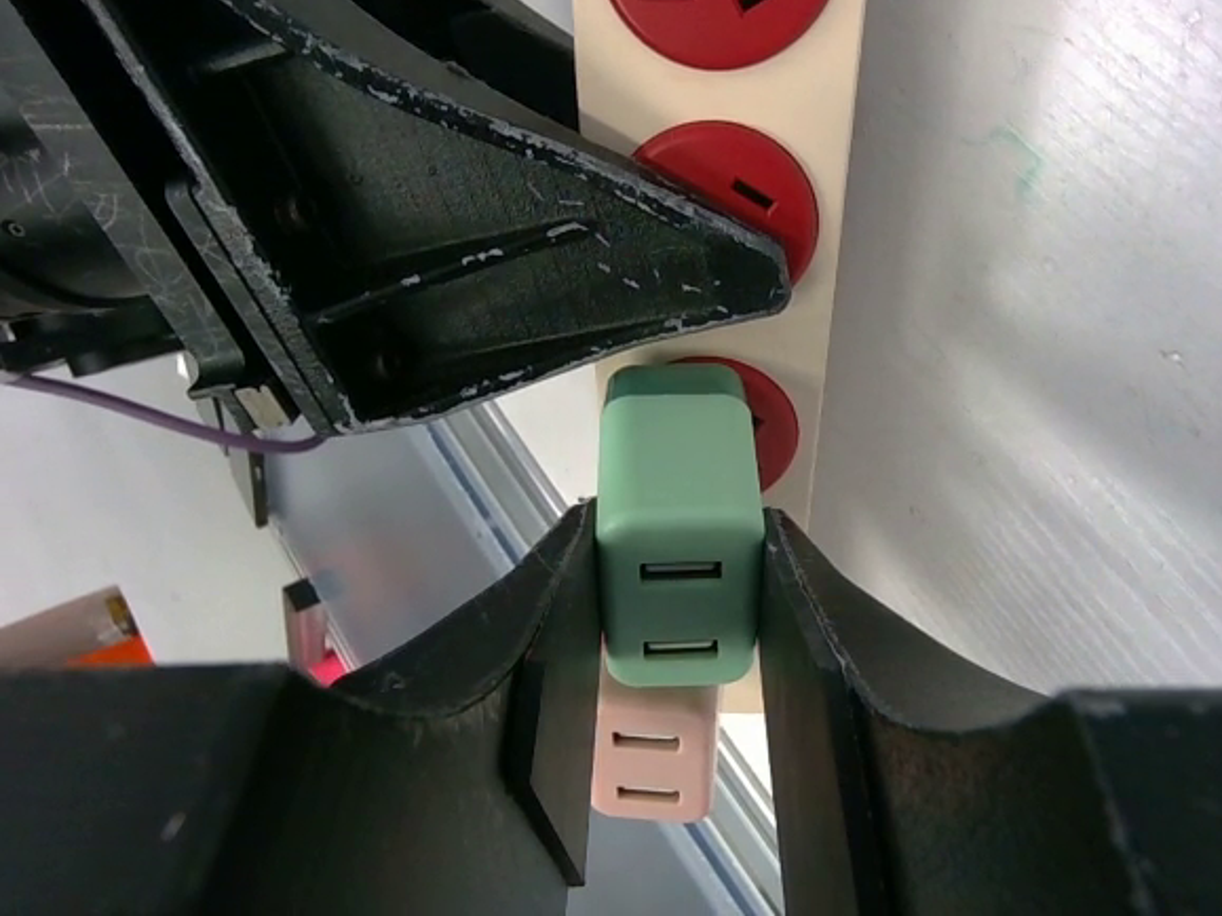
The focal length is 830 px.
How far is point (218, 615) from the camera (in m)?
2.192
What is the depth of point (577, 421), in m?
0.310
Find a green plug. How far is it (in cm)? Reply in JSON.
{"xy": [678, 505], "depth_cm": 12.7}
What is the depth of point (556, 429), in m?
0.326
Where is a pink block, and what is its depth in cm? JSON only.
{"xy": [655, 769], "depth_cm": 16.6}
